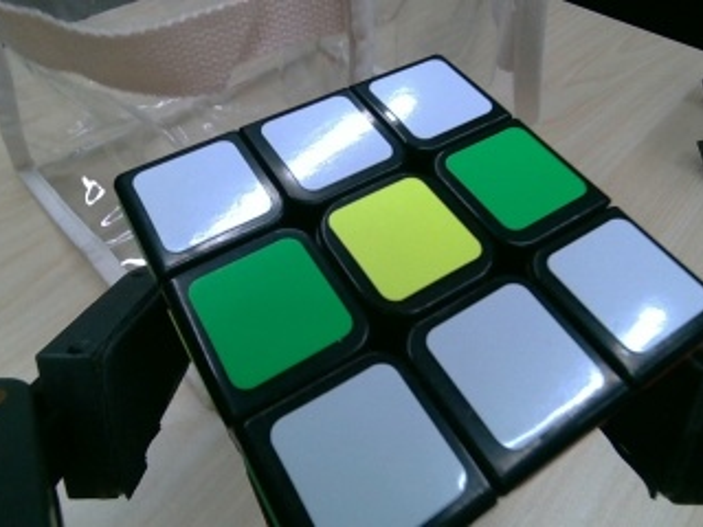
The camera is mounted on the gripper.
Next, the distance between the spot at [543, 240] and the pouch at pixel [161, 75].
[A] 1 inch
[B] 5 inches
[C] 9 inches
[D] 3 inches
B
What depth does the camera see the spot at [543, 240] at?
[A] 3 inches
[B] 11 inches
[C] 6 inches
A
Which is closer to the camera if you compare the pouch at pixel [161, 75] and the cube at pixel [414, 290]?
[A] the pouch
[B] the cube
B
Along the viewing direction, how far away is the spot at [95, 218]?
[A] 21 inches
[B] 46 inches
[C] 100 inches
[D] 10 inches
D
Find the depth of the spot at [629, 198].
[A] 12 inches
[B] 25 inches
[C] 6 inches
A
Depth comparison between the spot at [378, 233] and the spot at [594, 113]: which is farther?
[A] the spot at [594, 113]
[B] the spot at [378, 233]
A
